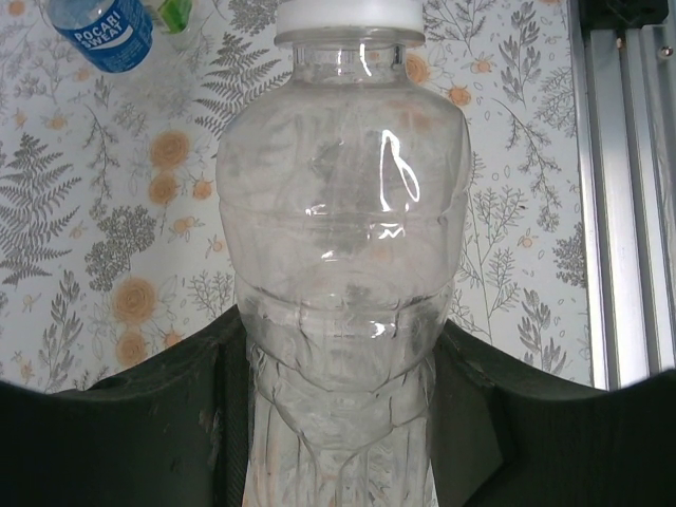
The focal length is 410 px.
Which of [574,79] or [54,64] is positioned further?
[54,64]

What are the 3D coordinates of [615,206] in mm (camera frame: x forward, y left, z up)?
(338, -232, 40)

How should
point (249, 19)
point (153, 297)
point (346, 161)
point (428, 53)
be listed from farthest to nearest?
point (249, 19) > point (428, 53) > point (153, 297) > point (346, 161)

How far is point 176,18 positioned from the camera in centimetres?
38.6

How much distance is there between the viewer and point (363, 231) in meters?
0.08

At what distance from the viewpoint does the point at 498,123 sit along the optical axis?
366mm

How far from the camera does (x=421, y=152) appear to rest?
80 millimetres

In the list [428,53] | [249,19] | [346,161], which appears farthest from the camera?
[249,19]

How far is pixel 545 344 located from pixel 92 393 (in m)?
0.33

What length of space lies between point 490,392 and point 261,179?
0.06m

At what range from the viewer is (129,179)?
1.294 ft

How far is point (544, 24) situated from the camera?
38.4 centimetres

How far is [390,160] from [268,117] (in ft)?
0.09

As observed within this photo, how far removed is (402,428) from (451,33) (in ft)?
1.32

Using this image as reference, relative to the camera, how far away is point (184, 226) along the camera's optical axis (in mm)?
376

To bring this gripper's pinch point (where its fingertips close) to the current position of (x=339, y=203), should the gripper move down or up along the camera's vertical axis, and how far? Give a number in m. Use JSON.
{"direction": "up", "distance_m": 0.028}

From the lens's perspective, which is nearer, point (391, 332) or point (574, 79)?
point (391, 332)

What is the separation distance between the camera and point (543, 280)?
1.084 feet

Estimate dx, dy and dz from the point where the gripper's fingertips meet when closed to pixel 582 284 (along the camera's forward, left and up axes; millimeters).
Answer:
(177, -197, -5)

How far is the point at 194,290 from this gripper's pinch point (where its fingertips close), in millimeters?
245

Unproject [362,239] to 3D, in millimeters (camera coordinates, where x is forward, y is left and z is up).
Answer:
(78, -5, 3)

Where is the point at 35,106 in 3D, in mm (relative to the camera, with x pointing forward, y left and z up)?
(428, 312, 155)

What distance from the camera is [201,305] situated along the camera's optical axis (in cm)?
35.7

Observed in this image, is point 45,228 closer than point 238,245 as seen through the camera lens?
No

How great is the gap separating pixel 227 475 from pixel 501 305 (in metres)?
0.28

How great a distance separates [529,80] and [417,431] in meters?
0.38

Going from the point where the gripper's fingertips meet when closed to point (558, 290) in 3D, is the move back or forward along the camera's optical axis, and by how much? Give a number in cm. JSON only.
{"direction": "forward", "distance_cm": 17.8}
